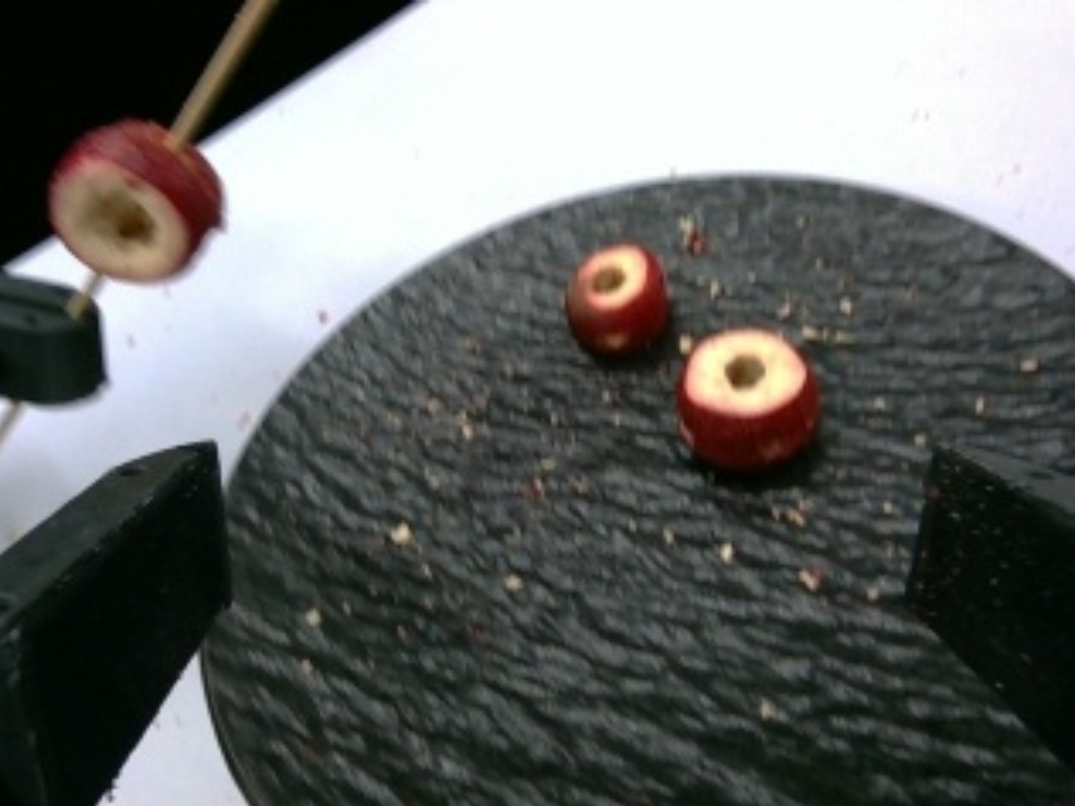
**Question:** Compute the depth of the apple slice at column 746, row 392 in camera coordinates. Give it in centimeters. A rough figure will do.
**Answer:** Around 16 cm

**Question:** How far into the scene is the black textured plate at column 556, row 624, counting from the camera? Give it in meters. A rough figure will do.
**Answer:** Around 0.16 m

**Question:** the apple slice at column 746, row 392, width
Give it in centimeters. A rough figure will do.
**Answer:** Around 3 cm

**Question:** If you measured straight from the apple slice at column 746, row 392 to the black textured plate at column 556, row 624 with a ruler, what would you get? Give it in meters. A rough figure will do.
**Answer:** Around 0.06 m

